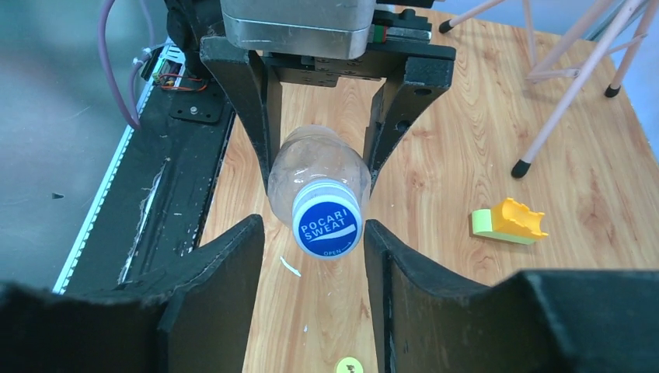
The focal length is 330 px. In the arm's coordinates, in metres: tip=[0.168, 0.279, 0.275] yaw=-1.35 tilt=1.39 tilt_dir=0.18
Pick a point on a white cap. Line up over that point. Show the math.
White cap: pixel (328, 227)
Where the gripper would land: (312, 224)
Error right in the image ≈ 0.006 m
Error up in the image ≈ -0.004 m
Image right, in the arm's axes = (cos(yaw), sin(yaw)) = (cos(-1.35), sin(-1.35)) = (0.219, -0.976)
Image up, in the arm's axes = (-sin(yaw), cos(yaw)) = (0.976, 0.219)
Move = error right * image right + error up * image up = 0.006 * (0.219, -0.976) + (-0.004) * (0.976, 0.219) = (-0.003, -0.007) m
Goal = tip + move = (0.168, 0.279) + (-0.003, -0.007) = (0.165, 0.272) m
Length of the move = sqrt((-0.003)^2 + (-0.007)^2) = 0.008 m
Lined up before moving (within 0.02 m)? 0.008 < 0.02, so yes
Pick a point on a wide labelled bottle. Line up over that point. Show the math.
Wide labelled bottle: pixel (319, 180)
Where the gripper would land: (312, 224)
Error right in the image ≈ 0.003 m
Error up in the image ≈ 0.023 m
Image right, in the arm's axes = (cos(yaw), sin(yaw)) = (cos(-1.35), sin(-1.35)) = (0.219, -0.976)
Image up, in the arm's axes = (-sin(yaw), cos(yaw)) = (0.976, 0.219)
Move = error right * image right + error up * image up = 0.003 * (0.219, -0.976) + 0.023 * (0.976, 0.219) = (0.023, 0.002) m
Goal = tip + move = (0.168, 0.279) + (0.023, 0.002) = (0.191, 0.281) m
Length of the move = sqrt(0.023^2 + 0.002^2) = 0.023 m
Lined up before moving (within 0.02 m)? 0.023 >= 0.02, so no
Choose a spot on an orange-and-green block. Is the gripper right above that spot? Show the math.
Orange-and-green block: pixel (507, 221)
Where the gripper would land: (312, 224)
Error right in the image ≈ 0.263 m
Error up in the image ≈ 0.099 m
Image right, in the arm's axes = (cos(yaw), sin(yaw)) = (cos(-1.35), sin(-1.35)) = (0.219, -0.976)
Image up, in the arm's axes = (-sin(yaw), cos(yaw)) = (0.976, 0.219)
Move = error right * image right + error up * image up = 0.263 * (0.219, -0.976) + 0.099 * (0.976, 0.219) = (0.154, -0.235) m
Goal = tip + move = (0.168, 0.279) + (0.154, -0.235) = (0.322, 0.044) m
Length of the move = sqrt(0.154^2 + (-0.235)^2) = 0.281 m
Lined up (within 0.02 m)? 0.281 >= 0.02, so no
